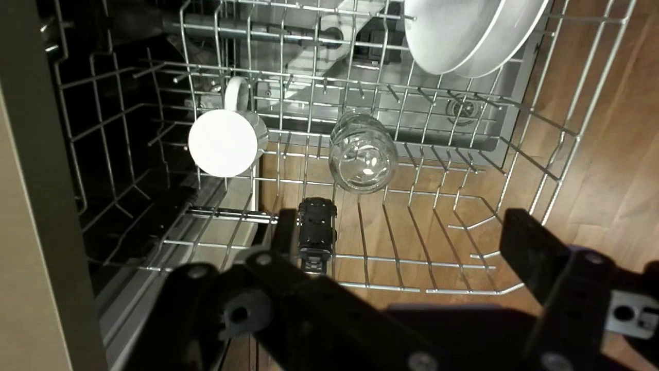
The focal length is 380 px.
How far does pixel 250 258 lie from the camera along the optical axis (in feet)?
0.379

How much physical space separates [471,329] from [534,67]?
1.775 ft

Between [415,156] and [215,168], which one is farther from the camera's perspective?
[415,156]

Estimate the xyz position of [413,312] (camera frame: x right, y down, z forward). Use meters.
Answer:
(0.021, 0.032, 0.096)

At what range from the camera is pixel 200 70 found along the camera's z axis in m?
0.502

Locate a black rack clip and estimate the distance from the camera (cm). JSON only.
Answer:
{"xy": [317, 226], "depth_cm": 53.2}

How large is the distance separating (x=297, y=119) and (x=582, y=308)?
494mm

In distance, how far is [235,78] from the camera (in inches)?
18.05

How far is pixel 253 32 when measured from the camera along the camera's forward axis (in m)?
0.468

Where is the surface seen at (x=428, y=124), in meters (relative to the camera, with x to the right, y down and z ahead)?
(0.142, -0.090, 0.552)

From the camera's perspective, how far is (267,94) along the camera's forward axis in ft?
1.798

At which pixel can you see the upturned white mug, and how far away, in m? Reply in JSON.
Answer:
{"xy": [223, 145], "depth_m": 0.450}

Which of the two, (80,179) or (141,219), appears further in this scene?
(141,219)

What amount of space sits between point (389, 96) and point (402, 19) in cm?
10.0

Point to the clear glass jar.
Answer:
(363, 159)

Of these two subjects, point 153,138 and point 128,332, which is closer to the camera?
point 128,332

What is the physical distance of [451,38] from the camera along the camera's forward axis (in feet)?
1.288

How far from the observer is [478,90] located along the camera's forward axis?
20.79 inches

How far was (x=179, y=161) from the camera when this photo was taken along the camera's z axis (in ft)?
1.901

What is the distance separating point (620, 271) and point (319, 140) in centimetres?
45.5
